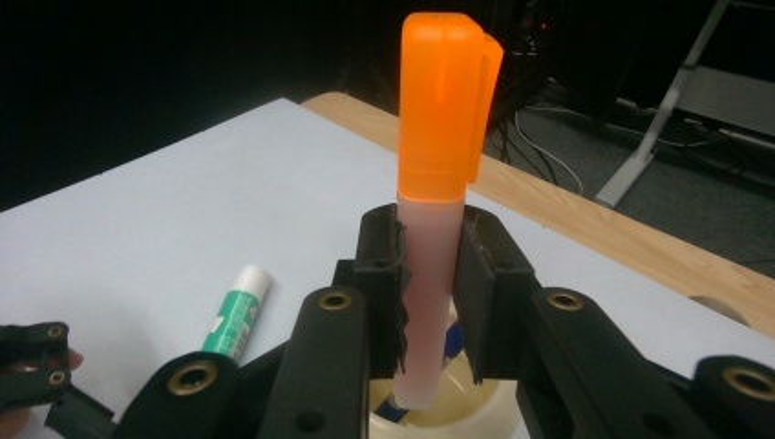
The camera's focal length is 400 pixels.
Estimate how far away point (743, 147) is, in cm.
164.9
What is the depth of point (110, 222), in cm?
37.5
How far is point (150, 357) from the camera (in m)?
0.275
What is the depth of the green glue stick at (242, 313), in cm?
27.0
